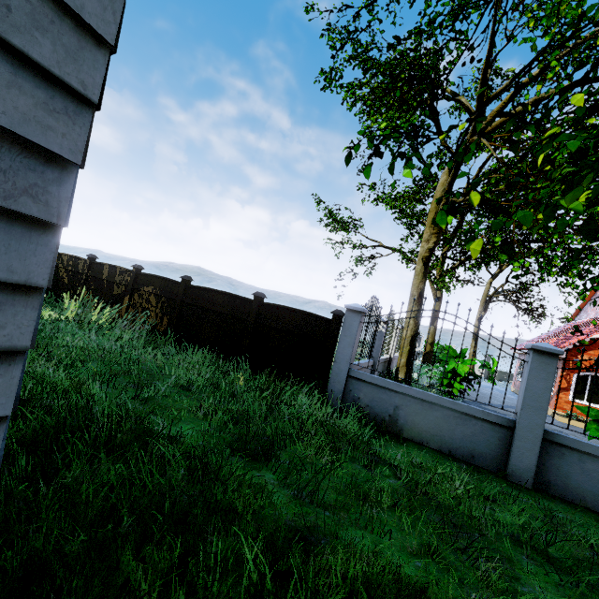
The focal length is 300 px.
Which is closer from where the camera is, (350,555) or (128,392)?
(350,555)

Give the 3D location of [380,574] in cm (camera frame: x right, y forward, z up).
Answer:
(61, 226, -207)

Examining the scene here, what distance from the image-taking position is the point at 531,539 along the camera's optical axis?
3.23 meters

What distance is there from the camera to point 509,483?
477 cm

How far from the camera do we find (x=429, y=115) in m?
3.03

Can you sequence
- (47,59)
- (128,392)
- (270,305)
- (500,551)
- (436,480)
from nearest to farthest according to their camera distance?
(47,59)
(500,551)
(436,480)
(128,392)
(270,305)

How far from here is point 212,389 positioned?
18.5 feet

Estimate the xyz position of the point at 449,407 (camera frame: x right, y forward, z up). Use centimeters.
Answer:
(275, 549, -198)

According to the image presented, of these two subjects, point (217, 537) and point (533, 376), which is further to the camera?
point (533, 376)

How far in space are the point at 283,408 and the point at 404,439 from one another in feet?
7.91

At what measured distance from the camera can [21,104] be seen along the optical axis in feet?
3.30

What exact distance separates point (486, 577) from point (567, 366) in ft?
57.6

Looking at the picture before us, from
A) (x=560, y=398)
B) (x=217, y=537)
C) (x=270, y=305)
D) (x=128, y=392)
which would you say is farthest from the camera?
(x=560, y=398)

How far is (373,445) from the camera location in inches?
197

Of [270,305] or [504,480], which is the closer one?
[504,480]

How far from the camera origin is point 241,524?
8.23 feet

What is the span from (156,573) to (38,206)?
2.21 metres

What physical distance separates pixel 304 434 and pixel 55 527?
3076mm

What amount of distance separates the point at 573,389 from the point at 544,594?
57.4 feet

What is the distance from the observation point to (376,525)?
295 cm

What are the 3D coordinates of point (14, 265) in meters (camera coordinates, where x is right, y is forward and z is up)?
(-1.02, 1.07, 0.12)

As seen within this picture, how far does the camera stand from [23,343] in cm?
113

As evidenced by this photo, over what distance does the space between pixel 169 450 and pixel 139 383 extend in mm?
2201
